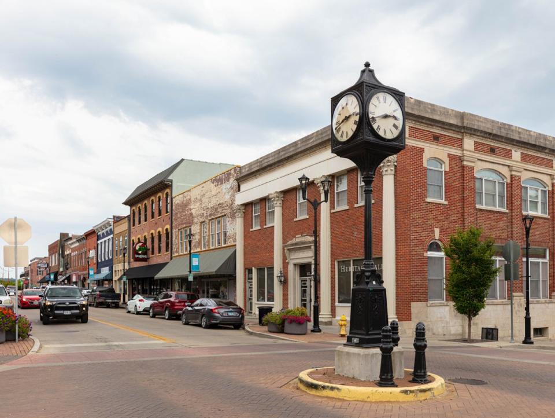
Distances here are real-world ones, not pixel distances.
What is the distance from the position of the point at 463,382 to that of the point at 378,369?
2.21 meters

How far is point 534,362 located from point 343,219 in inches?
453

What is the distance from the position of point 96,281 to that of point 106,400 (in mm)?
62503

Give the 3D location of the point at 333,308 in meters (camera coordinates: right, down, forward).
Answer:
(2.38, 4.23, 24.55)

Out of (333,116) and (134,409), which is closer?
(134,409)

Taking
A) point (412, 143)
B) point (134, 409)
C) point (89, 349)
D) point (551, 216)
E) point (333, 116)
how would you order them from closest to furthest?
point (134, 409)
point (333, 116)
point (89, 349)
point (412, 143)
point (551, 216)

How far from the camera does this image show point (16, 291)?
50.2ft

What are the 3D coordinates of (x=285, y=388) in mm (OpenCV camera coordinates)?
(142, 3044, 9750)

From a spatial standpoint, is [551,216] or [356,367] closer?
[356,367]

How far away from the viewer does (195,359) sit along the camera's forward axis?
13578mm

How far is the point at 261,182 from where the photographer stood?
3114cm

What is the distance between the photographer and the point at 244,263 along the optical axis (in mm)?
32969

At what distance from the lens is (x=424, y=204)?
22.7 m

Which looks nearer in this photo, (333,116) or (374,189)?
(333,116)

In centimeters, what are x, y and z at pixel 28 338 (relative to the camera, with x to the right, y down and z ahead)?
(-782, 405, 1802)

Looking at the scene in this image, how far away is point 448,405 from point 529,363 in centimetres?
607

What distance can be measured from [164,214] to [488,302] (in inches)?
1148

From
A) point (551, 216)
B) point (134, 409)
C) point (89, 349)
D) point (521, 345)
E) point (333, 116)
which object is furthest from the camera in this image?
point (551, 216)

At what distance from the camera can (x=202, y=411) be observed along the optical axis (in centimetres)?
808

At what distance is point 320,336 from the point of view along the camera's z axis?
20688mm

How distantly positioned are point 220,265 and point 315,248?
12844 millimetres

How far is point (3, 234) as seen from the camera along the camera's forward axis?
16.3 m

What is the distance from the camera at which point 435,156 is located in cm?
2330
